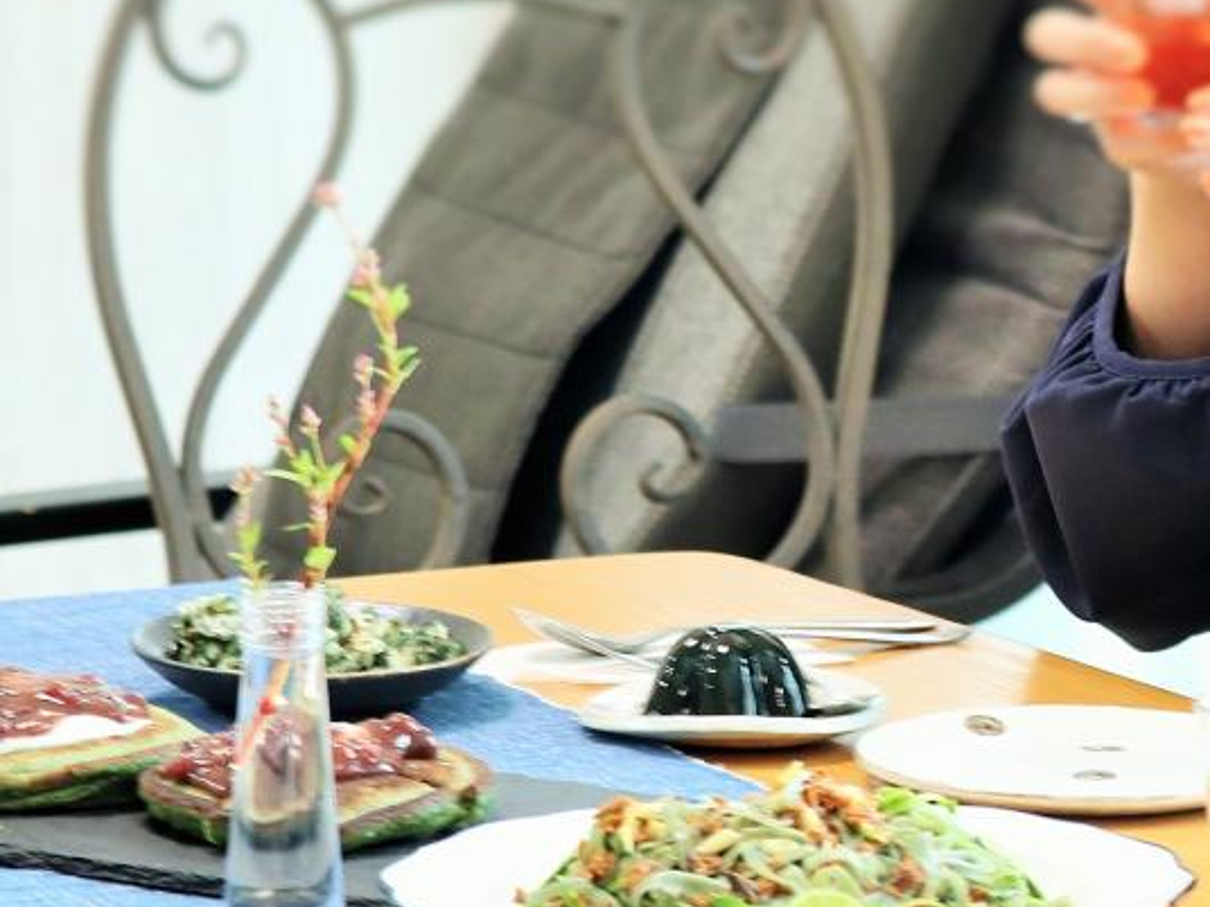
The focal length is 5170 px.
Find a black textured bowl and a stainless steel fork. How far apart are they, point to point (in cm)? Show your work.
Black textured bowl: at (342, 687), depth ≈ 206.8 cm
Stainless steel fork: at (782, 628), depth ≈ 224.6 cm
Gap across the image ≈ 16.7 cm
Depth gap = 224.6 - 206.8 = 17.8 cm
Total distance = √(gap across the image² + depth gap²) = √(16.7² + 17.8²) = 24.4 cm
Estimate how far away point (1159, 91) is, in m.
1.40
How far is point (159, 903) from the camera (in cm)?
182.1
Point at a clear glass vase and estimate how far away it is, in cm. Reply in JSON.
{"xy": [285, 779], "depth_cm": 175.5}
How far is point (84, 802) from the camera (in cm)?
192.6
